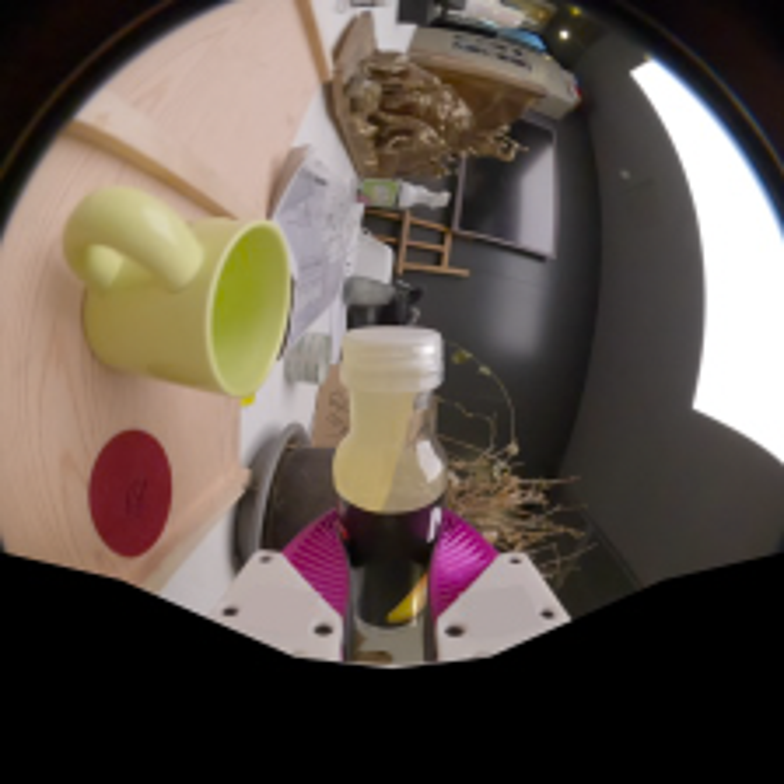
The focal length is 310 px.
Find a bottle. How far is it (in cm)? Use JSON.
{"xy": [390, 467], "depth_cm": 10.1}
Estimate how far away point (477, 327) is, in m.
2.371
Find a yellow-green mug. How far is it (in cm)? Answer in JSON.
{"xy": [201, 302], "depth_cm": 8.0}
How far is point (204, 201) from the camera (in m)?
0.150
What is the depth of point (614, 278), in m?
2.060
